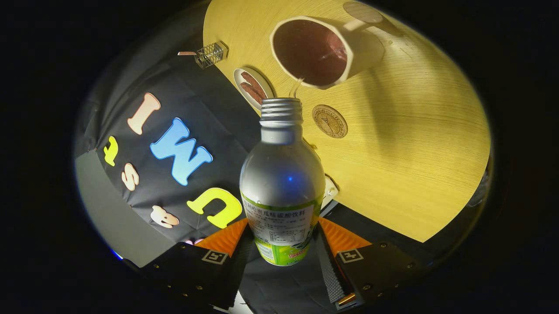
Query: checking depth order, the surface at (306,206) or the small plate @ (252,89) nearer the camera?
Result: the surface at (306,206)
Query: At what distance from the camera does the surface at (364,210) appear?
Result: 44.9 centimeters
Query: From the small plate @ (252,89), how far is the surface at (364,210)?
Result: 64.9 centimeters
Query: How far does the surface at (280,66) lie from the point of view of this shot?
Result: 25.9 centimeters
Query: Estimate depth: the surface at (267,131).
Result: 8.6 centimeters
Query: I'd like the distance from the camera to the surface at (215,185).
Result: 71.9 centimeters
